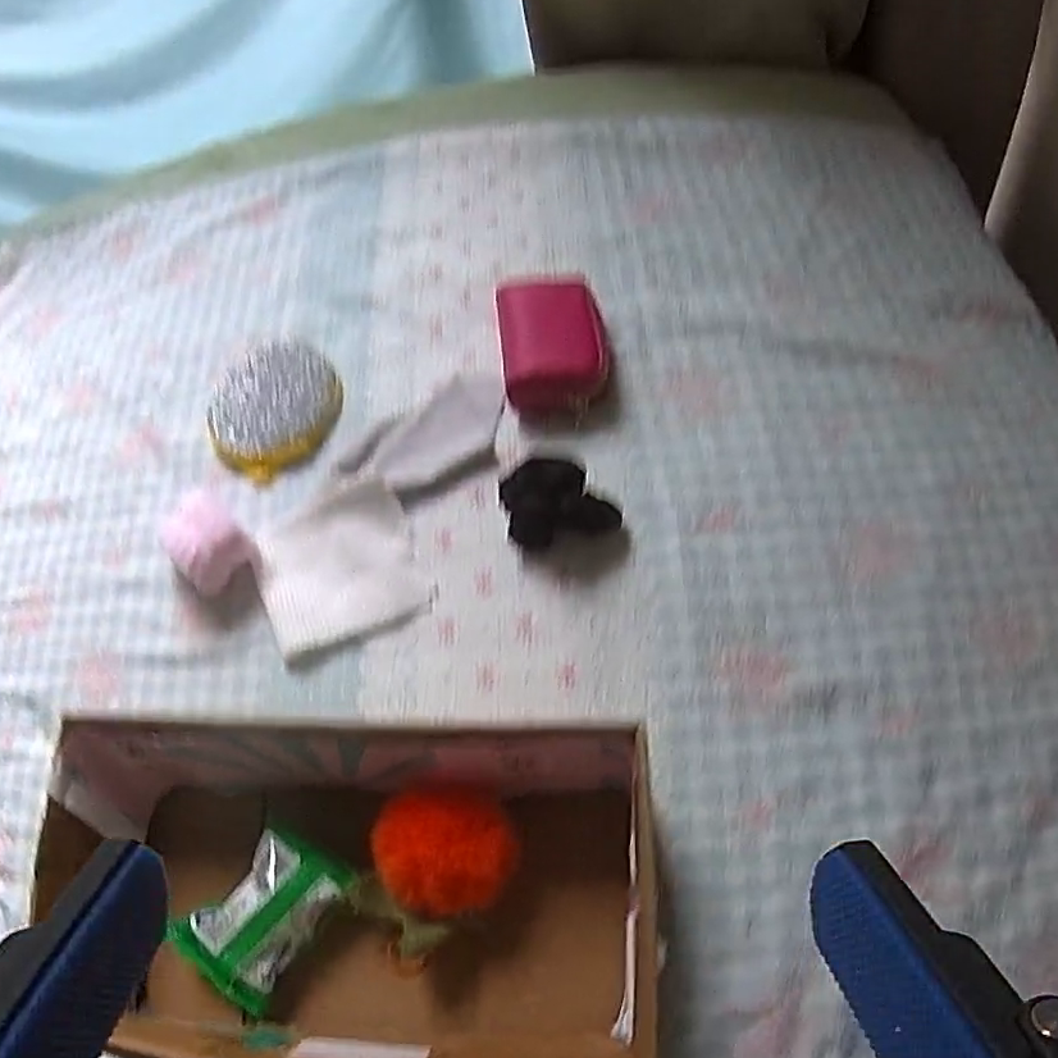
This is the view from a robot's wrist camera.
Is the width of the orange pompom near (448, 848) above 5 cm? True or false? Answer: True.
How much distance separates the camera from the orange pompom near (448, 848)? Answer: 36.0 cm.
